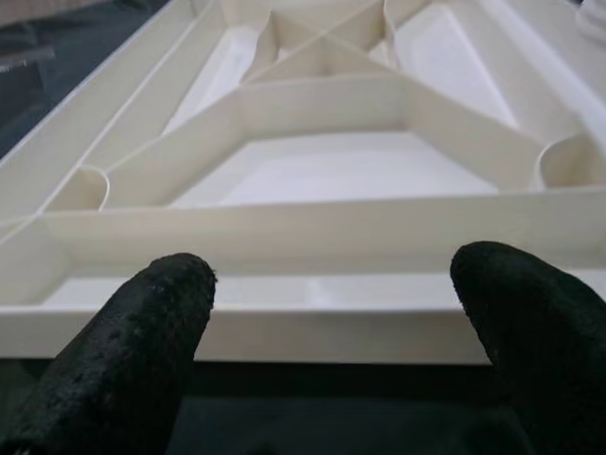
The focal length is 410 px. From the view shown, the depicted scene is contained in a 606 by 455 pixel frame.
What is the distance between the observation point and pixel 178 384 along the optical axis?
0.08 meters

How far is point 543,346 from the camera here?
67mm

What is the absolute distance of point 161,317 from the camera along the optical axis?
73mm

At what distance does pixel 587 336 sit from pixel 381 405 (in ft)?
0.29

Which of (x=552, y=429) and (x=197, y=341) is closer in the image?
(x=552, y=429)

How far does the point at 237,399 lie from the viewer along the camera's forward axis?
0.14 m

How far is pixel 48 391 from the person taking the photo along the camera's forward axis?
0.181 feet

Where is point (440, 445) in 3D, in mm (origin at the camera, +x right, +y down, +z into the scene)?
(43, 68, 127)

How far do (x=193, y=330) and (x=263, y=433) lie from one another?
2.78 inches

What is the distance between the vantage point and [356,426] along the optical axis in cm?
13.4

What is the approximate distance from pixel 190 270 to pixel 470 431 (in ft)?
0.34

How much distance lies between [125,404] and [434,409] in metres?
0.11

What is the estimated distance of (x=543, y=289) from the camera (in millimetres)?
72

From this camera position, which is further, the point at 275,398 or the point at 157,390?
the point at 275,398

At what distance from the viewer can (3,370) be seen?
0.16m

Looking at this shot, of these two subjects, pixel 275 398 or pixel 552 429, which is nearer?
pixel 552 429

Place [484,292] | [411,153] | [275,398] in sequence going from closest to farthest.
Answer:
[484,292] < [275,398] < [411,153]

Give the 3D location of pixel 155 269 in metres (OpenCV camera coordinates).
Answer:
(-0.030, 0.009, 0.085)

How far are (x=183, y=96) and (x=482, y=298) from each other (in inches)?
10.44

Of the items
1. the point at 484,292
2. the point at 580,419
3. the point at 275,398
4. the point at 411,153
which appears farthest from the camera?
the point at 411,153

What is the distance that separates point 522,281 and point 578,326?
14 mm

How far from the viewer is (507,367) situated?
76 mm

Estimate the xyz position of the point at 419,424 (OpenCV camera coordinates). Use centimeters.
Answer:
(3.8, 6.4, 13.2)
